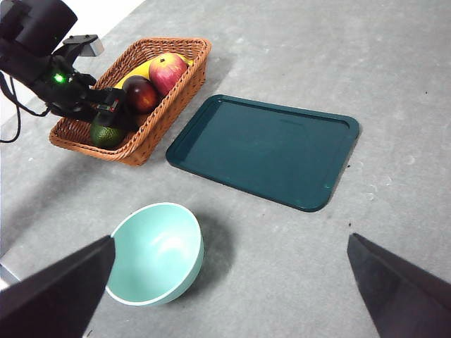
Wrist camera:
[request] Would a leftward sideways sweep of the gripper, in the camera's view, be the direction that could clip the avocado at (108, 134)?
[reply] yes
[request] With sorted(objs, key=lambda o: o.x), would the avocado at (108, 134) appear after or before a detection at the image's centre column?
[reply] before
